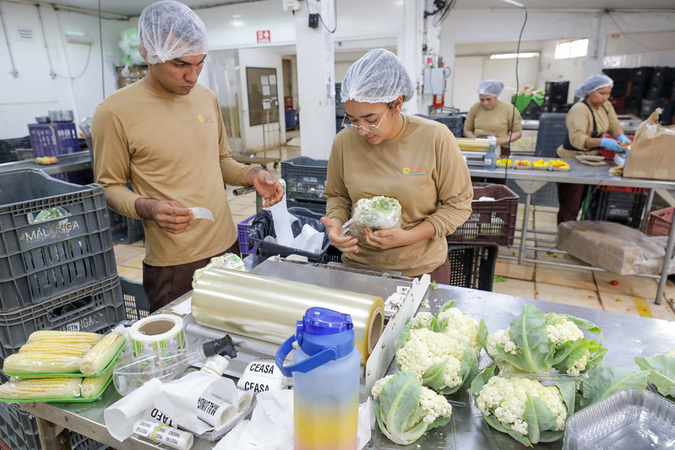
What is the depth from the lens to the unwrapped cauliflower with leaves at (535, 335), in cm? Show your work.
Edge pixels: (481, 339), (601, 343)
Physical span across the view ≈ 29.5 cm
Span in the image = √((601 − 481)² + (343 − 339)²) = 120 px
Focal length ≈ 420 px
Distance = focal length × physical span / span in the image = 420 × 29.5 / 120 = 103.2 cm
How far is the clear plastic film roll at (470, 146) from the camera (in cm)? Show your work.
Edge pixels: (457, 143), (489, 144)
Physical span across the view ≈ 33.5 cm
Span in the image = √((489 − 457)² + (144 − 143)²) = 32 px
Distance = focal length × physical span / span in the image = 420 × 33.5 / 32 = 439.7 cm
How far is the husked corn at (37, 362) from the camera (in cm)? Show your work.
Edge pixels: (3, 363), (80, 363)
Physical span across the view ≈ 21.2 cm
Span in the image = 80 − 3 = 77 px
Distance = focal length × physical span / span in the image = 420 × 21.2 / 77 = 115.6 cm
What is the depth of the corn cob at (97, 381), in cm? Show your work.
Edge pixels: (81, 396), (114, 366)
Physical span across the view ≈ 12.1 cm
Span in the image = √((114 − 81)² + (396 − 366)²) = 45 px
Distance = focal length × physical span / span in the image = 420 × 12.1 / 45 = 112.9 cm
